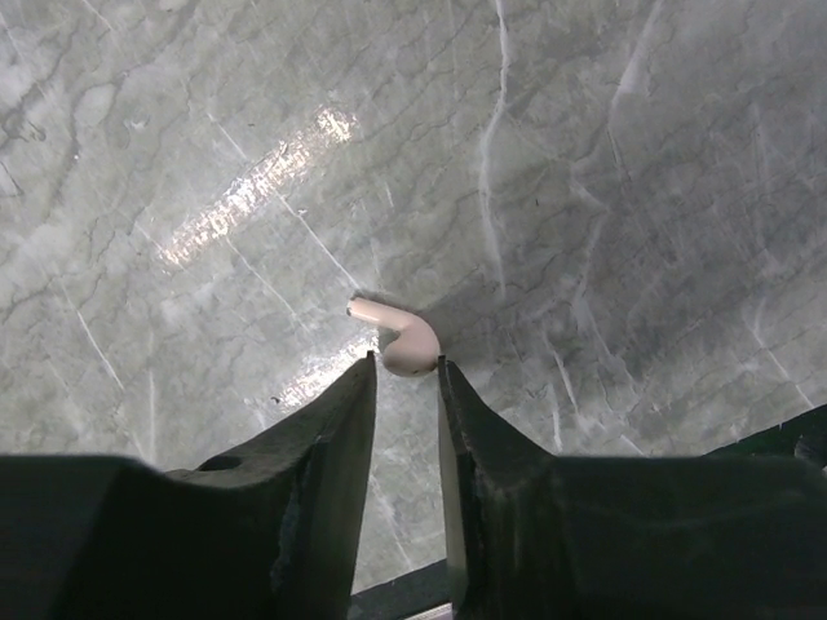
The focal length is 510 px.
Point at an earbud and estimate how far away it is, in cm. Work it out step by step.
Pixel: (411, 354)
Edge pixels: (377, 302), (425, 372)
Apparent size = √((425 - 377)² + (372 - 302)²) = 85 px
Actual size ≈ 2.7 cm
Distance from the camera = focal length · actual size / apparent size = 510 · 2.7 / 85 = 16.2 cm
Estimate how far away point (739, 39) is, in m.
0.117
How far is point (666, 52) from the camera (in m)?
0.120
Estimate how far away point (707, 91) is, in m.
0.121
